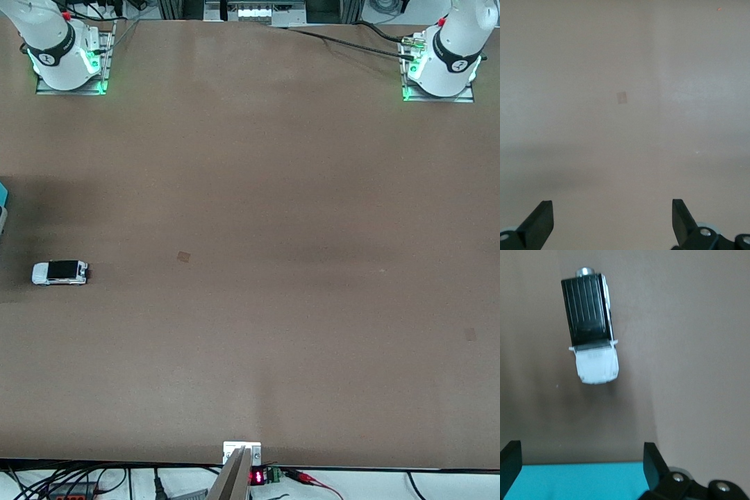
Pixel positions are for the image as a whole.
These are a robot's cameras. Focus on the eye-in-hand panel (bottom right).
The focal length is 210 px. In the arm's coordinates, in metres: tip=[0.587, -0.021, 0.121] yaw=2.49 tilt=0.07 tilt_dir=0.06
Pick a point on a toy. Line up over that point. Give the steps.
Toy: at (592, 327)
Where the gripper would land: (594, 399)
Offset right in the picture: about 0.001 m
Offset up in the picture: about 0.095 m
Picture right, in the arm's axes = (cos(yaw), sin(yaw)) = (cos(2.49), sin(2.49)) = (-0.795, 0.606)
Picture up, in the arm's axes = (-sin(yaw), cos(yaw)) = (-0.606, -0.795)
Move = offset right * picture right + offset up * picture up = 0.001 * (-0.795, 0.606) + 0.095 * (-0.606, -0.795) = (-0.058, -0.075) m
Target = tip + move = (0.587, -0.021) + (-0.058, -0.075) = (0.529, -0.096) m
Distance to move = sqrt((-0.058)^2 + (-0.075)^2) = 0.095 m
Already lined up (within 0.02 m)? 0.095 >= 0.02, so no
